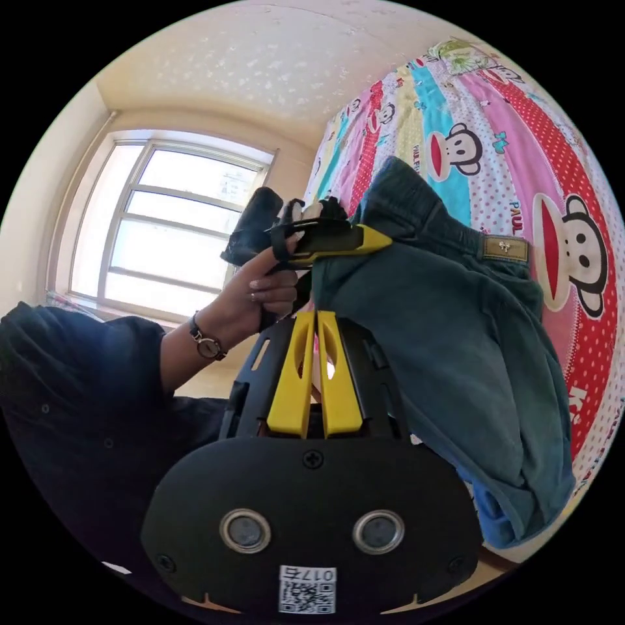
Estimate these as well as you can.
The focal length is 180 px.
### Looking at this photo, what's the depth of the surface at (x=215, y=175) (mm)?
1218 mm

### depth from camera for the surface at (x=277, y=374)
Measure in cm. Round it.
8 cm

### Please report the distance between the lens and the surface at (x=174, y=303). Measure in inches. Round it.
53 in

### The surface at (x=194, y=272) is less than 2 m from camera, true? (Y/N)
Y

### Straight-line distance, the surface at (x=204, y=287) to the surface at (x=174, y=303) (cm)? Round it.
33 cm

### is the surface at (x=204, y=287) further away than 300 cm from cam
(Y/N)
N

